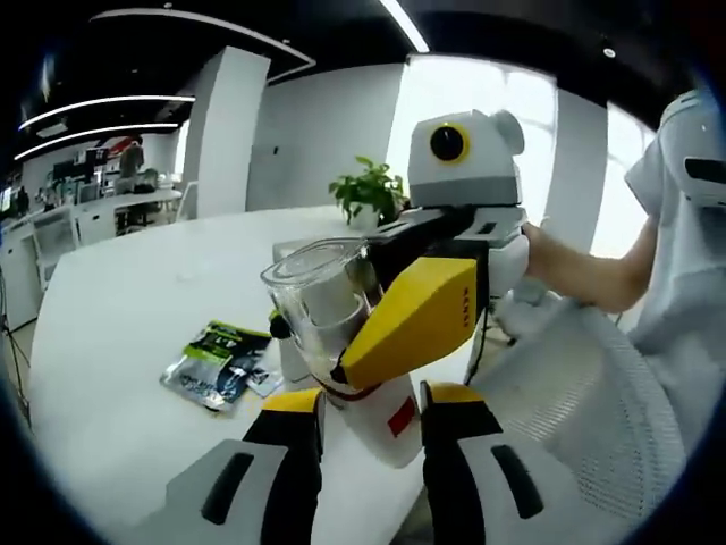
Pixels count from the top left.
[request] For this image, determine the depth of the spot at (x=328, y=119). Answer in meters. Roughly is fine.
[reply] I'd say 2.60 meters.
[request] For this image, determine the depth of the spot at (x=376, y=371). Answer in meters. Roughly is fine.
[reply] I'd say 0.05 meters.
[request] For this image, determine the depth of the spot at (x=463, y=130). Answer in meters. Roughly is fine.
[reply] I'd say 0.12 meters.
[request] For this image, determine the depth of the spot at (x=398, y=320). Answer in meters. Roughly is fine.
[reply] I'd say 0.05 meters.
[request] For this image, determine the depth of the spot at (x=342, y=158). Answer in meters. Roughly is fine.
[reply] I'd say 2.67 meters.
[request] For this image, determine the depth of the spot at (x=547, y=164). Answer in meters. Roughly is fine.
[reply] I'd say 1.69 meters.
